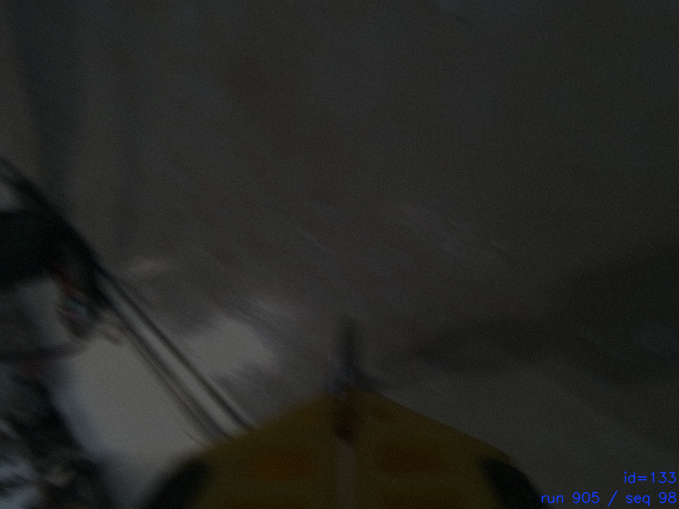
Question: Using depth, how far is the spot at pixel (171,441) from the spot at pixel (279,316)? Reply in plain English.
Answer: Best guess: 24.2 centimetres.

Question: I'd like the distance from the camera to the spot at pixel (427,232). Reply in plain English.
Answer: 11.0 centimetres or so.

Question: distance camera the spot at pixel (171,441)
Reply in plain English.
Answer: Roughly 34.2 centimetres.

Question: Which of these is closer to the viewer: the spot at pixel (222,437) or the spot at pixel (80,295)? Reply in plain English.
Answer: The closer one is the spot at pixel (222,437).

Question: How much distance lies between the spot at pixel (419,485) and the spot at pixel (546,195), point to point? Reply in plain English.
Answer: It's about 6.2 centimetres.

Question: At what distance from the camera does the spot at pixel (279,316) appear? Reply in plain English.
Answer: I'd say 17.1 centimetres.

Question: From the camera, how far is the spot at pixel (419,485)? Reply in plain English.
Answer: Around 5.8 centimetres.

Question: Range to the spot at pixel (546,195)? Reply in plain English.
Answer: It's roughly 8.6 centimetres from the lens.

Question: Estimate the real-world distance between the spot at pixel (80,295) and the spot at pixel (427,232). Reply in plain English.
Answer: Roughly 35.4 centimetres in a straight line.

